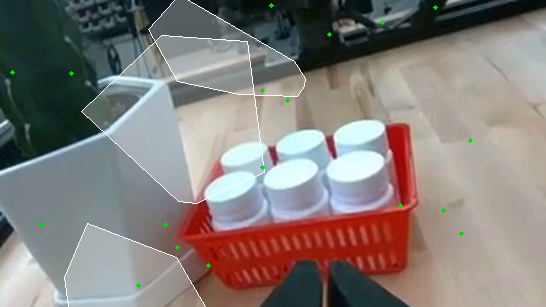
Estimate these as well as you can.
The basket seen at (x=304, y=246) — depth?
The depth is 0.342 meters.
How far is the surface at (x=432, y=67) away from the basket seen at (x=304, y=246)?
About 0.403 meters, straight-line.
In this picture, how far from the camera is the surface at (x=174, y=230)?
Depth: 0.375 meters.
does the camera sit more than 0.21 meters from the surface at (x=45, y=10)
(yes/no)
Yes
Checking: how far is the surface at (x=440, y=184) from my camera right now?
0.431 meters or so.
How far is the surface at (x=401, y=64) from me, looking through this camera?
The surface at (x=401, y=64) sits about 0.702 meters away.
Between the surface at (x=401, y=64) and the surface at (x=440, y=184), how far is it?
I'd say 0.309 meters.
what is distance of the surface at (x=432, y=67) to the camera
It's 0.658 meters away.
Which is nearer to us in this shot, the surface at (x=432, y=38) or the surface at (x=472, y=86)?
The surface at (x=472, y=86).
